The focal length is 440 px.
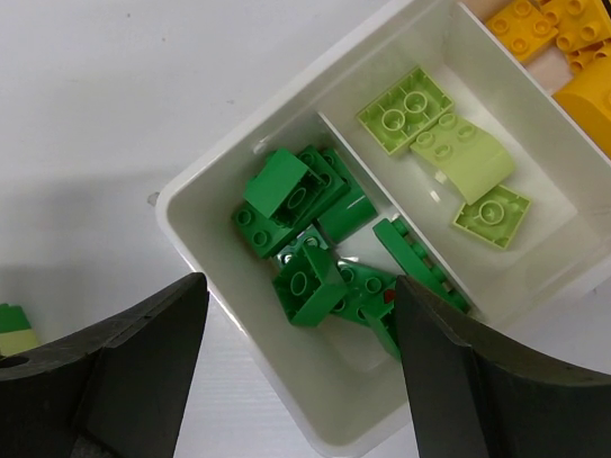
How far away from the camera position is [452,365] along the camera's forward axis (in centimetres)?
8.5

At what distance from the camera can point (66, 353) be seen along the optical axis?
0.08 meters

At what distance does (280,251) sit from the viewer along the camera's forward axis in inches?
10.19

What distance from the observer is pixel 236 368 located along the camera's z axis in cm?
28.2

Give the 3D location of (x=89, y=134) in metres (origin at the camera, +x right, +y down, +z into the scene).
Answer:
(-0.155, -0.068, 0.319)

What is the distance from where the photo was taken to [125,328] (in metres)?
0.10

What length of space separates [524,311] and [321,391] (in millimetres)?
96

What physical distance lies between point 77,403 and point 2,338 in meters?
0.27

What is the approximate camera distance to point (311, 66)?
19.6 centimetres

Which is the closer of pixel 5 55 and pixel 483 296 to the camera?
pixel 483 296

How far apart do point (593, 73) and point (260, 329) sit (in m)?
0.21

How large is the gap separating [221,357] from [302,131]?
0.504 feet

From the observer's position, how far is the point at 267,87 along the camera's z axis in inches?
11.68

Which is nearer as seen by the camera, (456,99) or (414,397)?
(414,397)

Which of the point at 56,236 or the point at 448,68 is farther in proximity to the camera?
the point at 56,236

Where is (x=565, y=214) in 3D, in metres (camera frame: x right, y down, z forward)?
(0.150, -0.008, 0.250)

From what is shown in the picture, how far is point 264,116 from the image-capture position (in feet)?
0.65
